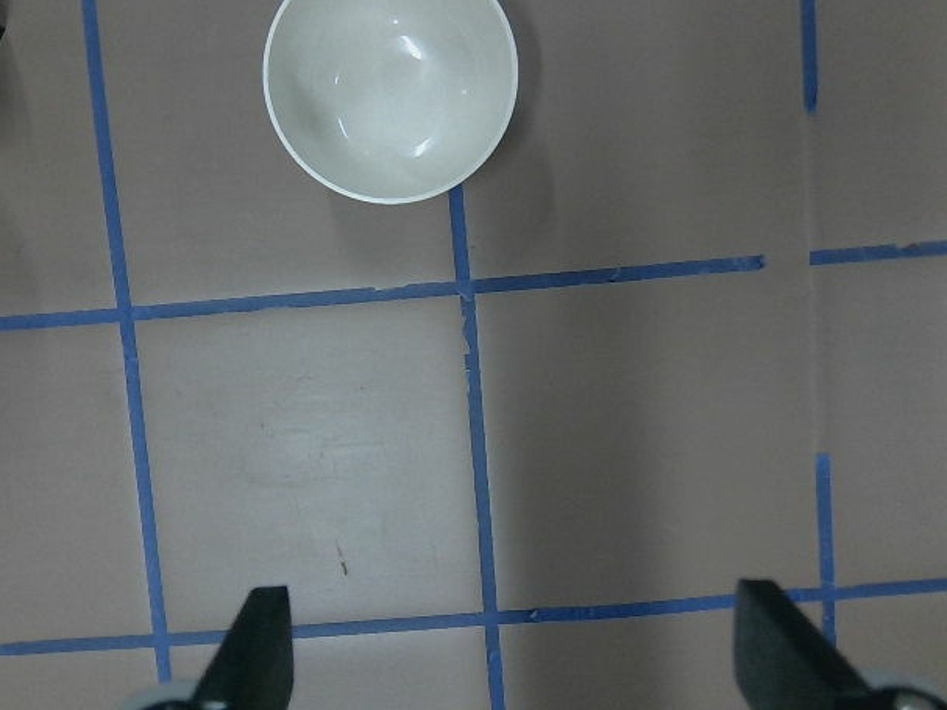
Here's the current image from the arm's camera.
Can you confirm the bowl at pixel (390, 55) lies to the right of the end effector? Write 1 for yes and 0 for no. 0
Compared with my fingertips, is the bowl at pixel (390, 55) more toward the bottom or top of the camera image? The bowl at pixel (390, 55) is nearer the top of the camera image than the fingertips.
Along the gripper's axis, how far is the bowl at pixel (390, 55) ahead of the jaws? Looks like 35.2cm.
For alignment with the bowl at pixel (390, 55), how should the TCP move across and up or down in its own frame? Shift 5.4cm left and 21.3cm up.
